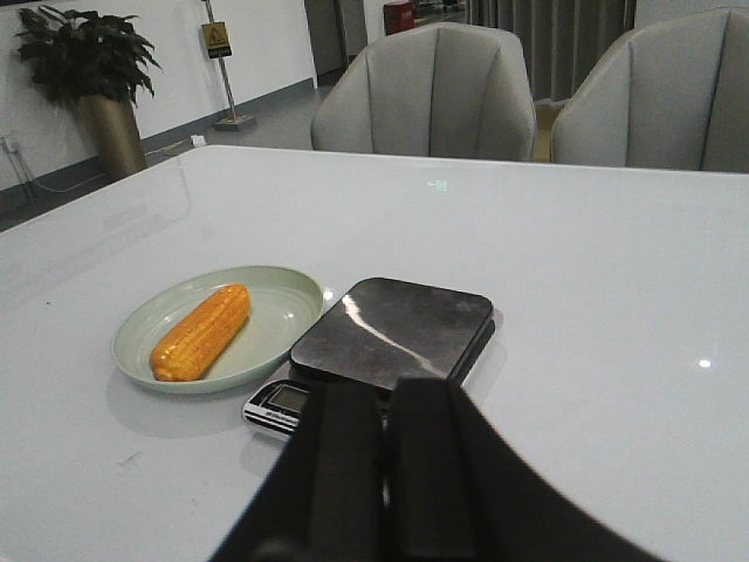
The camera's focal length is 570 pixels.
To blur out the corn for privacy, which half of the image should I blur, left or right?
left
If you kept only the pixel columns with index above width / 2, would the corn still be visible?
no
